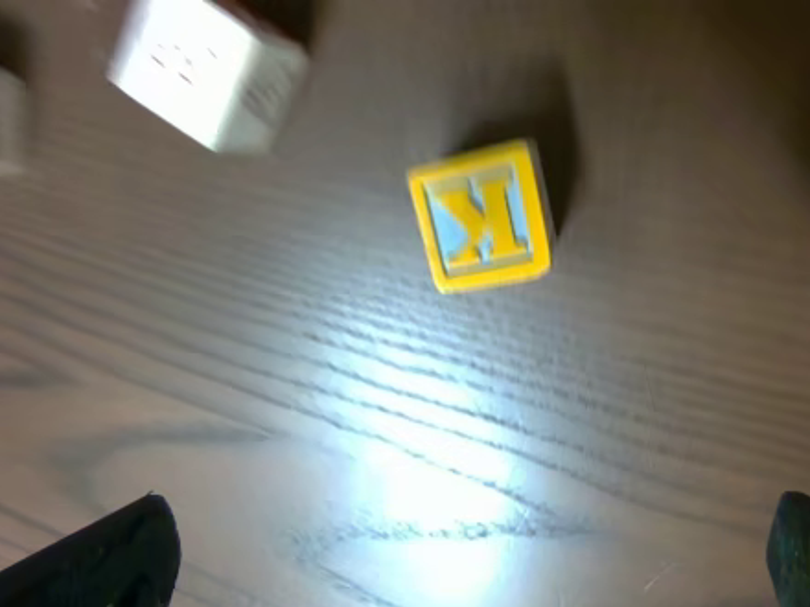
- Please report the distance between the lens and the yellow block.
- 14.0 cm.
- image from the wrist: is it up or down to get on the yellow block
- Go up.
